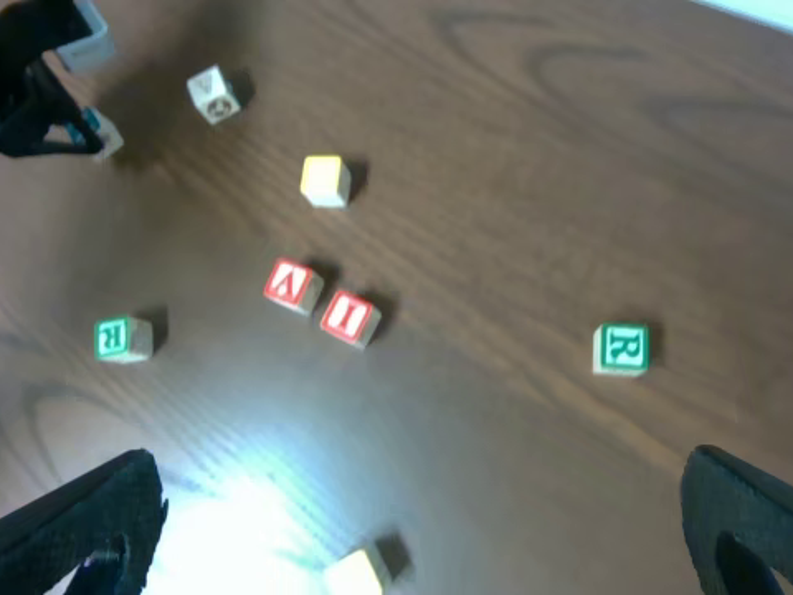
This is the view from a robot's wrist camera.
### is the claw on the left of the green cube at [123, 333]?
no

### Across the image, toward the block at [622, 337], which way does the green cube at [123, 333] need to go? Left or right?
right

